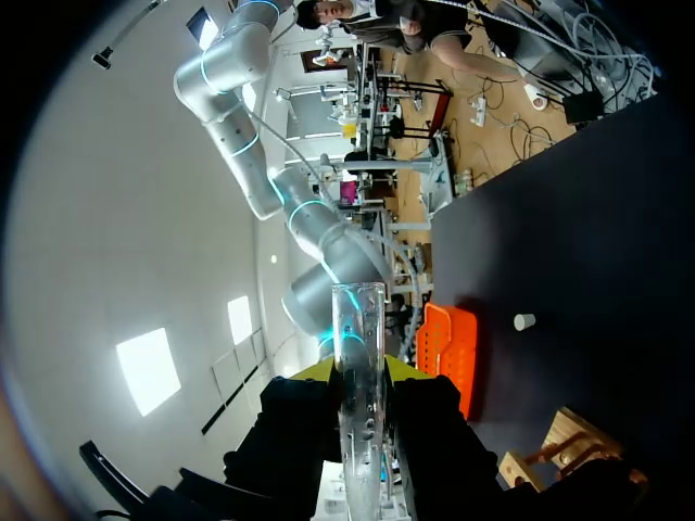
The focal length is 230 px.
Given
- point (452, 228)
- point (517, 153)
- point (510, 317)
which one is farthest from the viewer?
point (517, 153)

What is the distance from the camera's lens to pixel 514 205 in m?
0.273

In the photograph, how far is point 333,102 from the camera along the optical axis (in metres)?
4.499

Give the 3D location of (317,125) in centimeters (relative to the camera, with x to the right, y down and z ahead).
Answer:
(-106.7, -377.0, 499.5)

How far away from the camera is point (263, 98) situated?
137.06 inches

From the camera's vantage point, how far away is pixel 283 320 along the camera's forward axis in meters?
4.668

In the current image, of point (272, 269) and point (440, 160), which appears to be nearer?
point (440, 160)

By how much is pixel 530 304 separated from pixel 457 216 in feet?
0.914

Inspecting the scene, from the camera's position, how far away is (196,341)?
6.133 feet

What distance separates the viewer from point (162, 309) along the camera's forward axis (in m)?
1.440

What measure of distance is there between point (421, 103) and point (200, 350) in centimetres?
389.8

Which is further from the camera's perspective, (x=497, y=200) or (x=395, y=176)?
(x=395, y=176)

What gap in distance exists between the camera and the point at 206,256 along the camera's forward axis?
2.244 metres

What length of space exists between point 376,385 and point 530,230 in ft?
0.942

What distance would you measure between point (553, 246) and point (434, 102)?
2590 mm

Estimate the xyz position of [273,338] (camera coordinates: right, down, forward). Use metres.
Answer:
(-1.583, 1.219, 3.925)

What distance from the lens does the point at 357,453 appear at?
94mm
